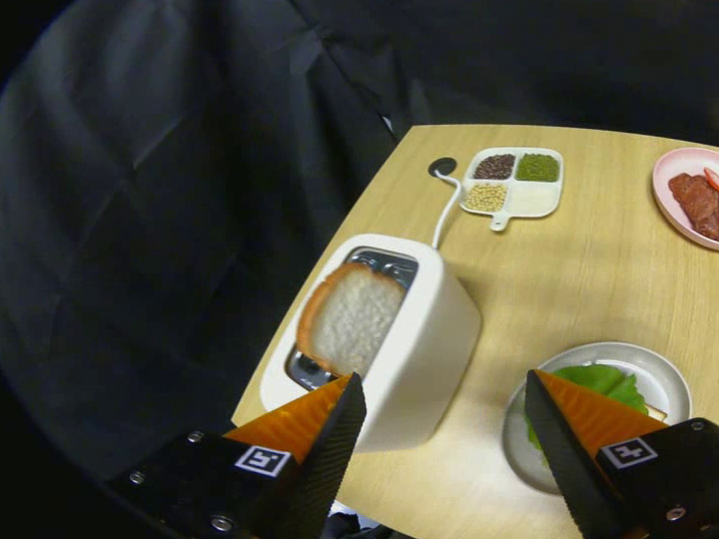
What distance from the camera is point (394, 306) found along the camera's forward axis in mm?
256

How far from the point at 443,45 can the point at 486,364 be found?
763mm

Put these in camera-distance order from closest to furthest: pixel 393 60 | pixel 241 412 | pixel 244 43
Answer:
pixel 241 412 → pixel 244 43 → pixel 393 60

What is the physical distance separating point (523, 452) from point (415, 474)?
0.133 meters

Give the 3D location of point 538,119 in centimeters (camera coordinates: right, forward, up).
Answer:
(40.4, 60.9, 41.1)

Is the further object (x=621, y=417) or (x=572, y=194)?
(x=572, y=194)

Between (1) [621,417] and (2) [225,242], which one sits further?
(2) [225,242]

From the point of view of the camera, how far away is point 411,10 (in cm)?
50.8

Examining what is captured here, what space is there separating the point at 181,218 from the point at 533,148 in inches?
30.66

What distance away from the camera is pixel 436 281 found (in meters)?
0.250

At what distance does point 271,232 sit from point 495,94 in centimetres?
73.1

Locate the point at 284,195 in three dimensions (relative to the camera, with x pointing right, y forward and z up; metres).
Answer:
(-0.226, 0.911, 0.238)

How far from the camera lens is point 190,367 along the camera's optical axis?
0.789 meters

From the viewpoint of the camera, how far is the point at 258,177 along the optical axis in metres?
0.845

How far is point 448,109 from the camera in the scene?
2.589 feet

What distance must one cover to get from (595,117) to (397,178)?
18.18 inches

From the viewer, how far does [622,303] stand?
284mm

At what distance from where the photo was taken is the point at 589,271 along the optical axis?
1.072 ft

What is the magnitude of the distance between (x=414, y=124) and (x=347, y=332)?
0.879 m

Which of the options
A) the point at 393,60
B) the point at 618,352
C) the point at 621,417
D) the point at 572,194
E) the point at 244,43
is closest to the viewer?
the point at 621,417

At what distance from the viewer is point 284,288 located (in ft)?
3.229

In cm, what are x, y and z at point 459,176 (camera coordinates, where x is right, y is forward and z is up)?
(16.9, 52.7, 18.7)

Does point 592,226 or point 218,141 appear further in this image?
point 218,141
